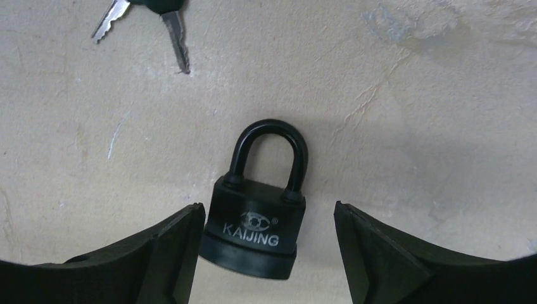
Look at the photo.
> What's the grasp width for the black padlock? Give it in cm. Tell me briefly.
About 5.2 centimetres across.
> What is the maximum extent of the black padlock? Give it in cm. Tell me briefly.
Best guess, 8.8 centimetres.
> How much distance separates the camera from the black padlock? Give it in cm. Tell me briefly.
Around 14.8 centimetres.
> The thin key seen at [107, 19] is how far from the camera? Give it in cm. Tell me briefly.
Somewhere near 15.0 centimetres.
